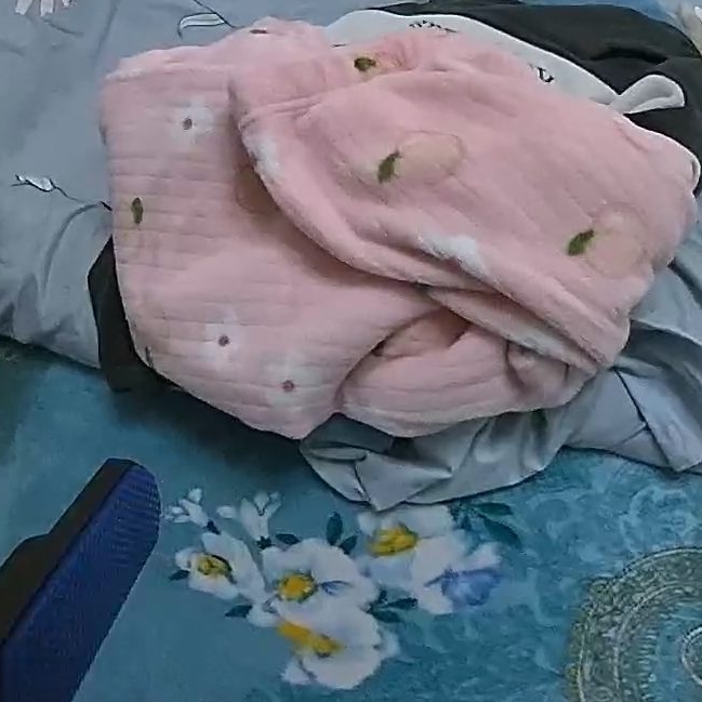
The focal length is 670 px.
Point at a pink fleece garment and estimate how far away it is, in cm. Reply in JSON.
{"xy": [400, 236], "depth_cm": 35.5}
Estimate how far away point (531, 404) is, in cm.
38.2
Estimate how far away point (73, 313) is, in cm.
49.7
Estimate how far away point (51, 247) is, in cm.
52.0
